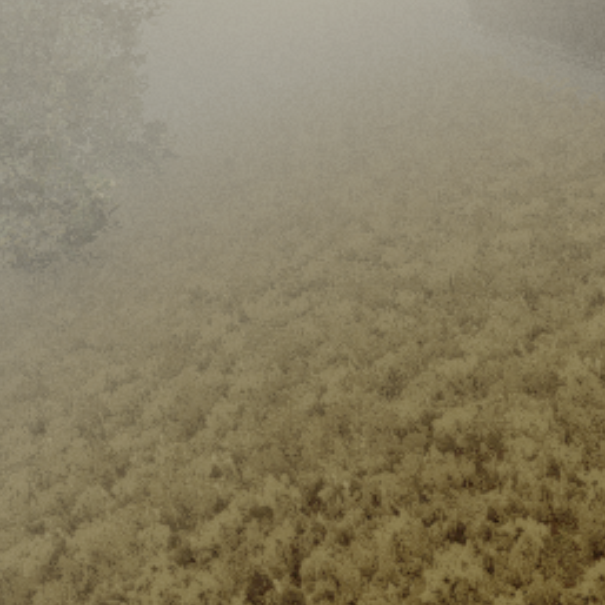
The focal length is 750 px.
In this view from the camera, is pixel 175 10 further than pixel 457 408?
Yes

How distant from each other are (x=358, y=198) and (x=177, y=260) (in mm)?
5640

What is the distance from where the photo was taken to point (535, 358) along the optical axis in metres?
10.5

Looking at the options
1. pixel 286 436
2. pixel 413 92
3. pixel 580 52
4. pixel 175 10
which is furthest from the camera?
pixel 175 10

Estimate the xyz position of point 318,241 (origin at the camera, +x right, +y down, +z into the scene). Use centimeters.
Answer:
(52, -169, 1971)

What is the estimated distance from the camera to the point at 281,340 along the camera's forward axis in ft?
49.4

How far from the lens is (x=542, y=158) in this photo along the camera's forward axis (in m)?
18.2

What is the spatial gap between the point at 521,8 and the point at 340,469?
24.5m

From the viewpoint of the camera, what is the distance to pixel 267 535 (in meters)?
10.5

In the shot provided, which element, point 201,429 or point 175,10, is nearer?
point 201,429

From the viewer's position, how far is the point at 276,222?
22.3m

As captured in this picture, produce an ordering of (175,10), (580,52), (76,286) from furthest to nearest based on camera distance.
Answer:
(175,10), (580,52), (76,286)

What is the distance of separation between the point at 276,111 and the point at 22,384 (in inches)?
1186

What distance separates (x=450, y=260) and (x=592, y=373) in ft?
17.9

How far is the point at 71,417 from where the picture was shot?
1594cm

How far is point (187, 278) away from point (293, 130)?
55.5ft

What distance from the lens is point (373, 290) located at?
1492cm

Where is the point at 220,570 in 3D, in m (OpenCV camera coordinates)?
(-0.82, 2.89, 9.42)

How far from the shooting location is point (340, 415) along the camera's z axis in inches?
452

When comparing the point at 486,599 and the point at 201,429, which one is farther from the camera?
the point at 201,429
